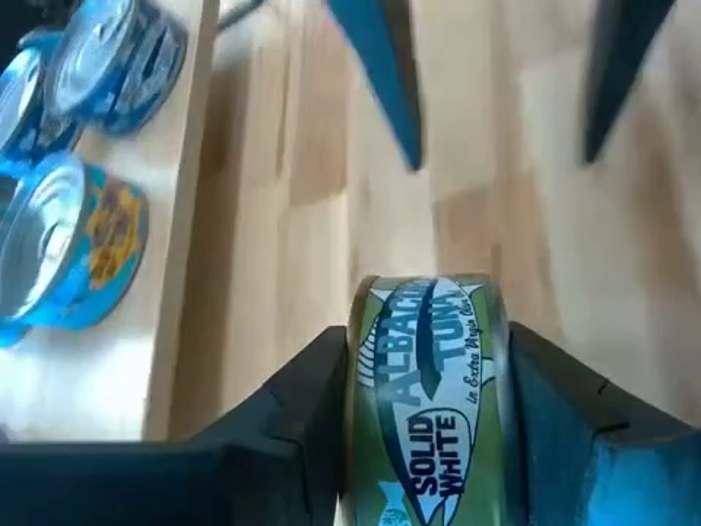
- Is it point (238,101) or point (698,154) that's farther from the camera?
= point (238,101)
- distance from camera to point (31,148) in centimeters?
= 31.1
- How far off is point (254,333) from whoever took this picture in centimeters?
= 24.0
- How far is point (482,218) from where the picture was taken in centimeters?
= 18.6
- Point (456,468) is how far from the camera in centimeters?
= 7.8
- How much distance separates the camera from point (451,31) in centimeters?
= 22.5
